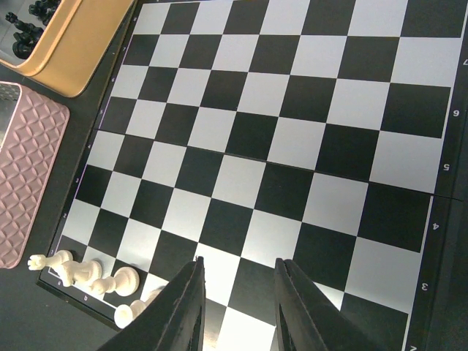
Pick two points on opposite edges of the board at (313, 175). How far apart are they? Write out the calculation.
True span ≈ 27.2 cm
Edges: (77, 175), (453, 175)
Span in pixels = 453 − 77 = 376 px
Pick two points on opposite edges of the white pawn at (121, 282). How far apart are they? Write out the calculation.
True span ≈ 2.9 cm
Edges: (98, 294), (138, 275)
Span in pixels = √((138 − 98)² + (294 − 275)²) = 44 px
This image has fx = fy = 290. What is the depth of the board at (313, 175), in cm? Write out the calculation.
Depth = focal length × true span ÷ span in pixels = 290 × 27.2 ÷ 376 = 21.0 cm
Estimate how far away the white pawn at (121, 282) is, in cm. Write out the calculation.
Depth = focal length × true span ÷ span in pixels = 290 × 2.9 ÷ 44 = 19.1 cm
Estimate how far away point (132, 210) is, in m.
0.22
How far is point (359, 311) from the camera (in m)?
0.15
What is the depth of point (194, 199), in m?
0.20
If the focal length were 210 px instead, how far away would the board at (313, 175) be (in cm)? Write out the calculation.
Depth = focal length × true span ÷ span in pixels = 210 × 27.2 ÷ 376 = 15.2 cm
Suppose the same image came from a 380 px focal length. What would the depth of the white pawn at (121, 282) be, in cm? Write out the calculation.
Depth = focal length × true span ÷ span in pixels = 380 × 2.9 ÷ 44 = 25.0 cm
